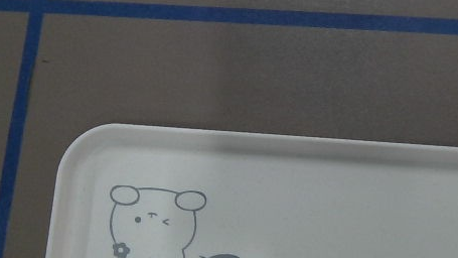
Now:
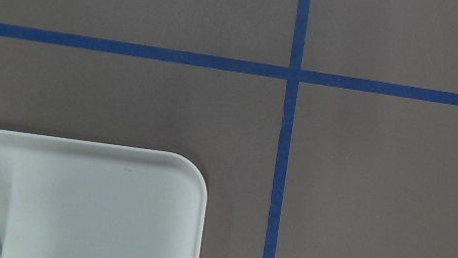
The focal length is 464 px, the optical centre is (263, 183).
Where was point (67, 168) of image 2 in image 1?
[385, 185]
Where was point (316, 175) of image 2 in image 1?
out of view
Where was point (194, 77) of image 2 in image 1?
out of view
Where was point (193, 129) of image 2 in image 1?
out of view
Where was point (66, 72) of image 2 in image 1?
[371, 62]
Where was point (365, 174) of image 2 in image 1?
out of view
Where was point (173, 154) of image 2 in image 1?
out of view
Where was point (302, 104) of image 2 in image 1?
out of view
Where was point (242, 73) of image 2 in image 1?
out of view
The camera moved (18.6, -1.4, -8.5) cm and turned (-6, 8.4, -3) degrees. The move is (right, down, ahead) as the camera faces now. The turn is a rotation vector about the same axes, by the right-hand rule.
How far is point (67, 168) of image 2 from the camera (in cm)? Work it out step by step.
In image 1: (385, 185)
Lens distortion: small
With the camera's turn undone = (385, 185) rotated by (6, -8.4, 3) degrees = (316, 141)
Disparity in x = 316 - 67 = 249 px
Pixels from centre = 316 - 263 = 53 px
Depth = (focal length * move right - pixels from centre * move ahead) / disparity = (464 * 18.6 - 53 * (-8.5)) / 249 = (8630.4 - (-450.5)) / 249 = 9080.9 / 249 = 36.5 cm
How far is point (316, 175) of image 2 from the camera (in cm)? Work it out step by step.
In image 1: out of view, so can't triangulate
Estimated depth ~ 38.3 cm
